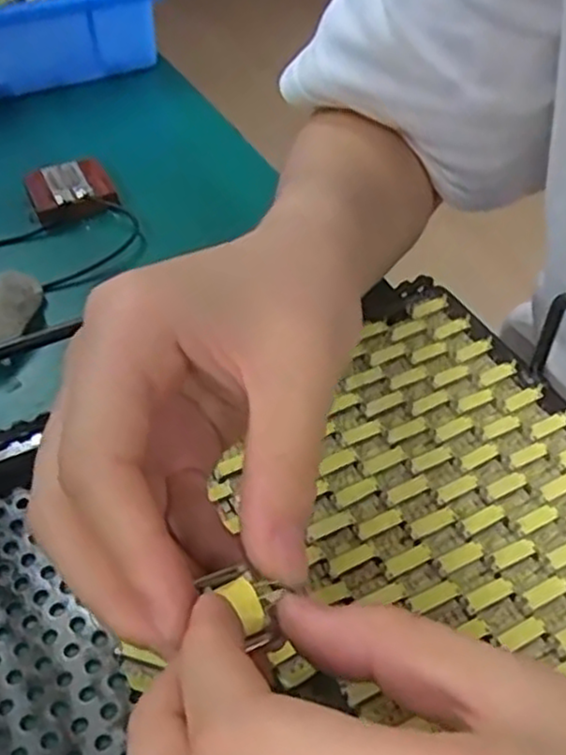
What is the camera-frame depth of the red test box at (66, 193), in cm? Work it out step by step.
Edge pixels: (32, 208), (111, 179)
True size across the line of sight ≈ 5.2 cm
Apparent size = √((111 - 32)² + (208 - 179)²) = 84 px
Focal length ≈ 720 px
Depth = focal length · true size / apparent size = 720 · 5.2 / 84 = 44.6 cm
